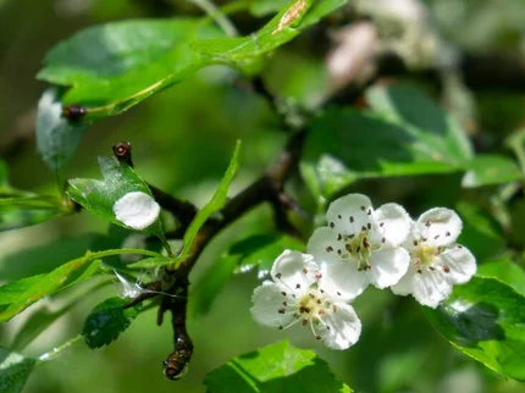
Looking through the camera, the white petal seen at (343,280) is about 182 millimetres away.
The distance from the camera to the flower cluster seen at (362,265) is 182 millimetres.
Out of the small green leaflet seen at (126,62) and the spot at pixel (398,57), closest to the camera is the small green leaflet seen at (126,62).
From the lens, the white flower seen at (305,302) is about 183 millimetres away.
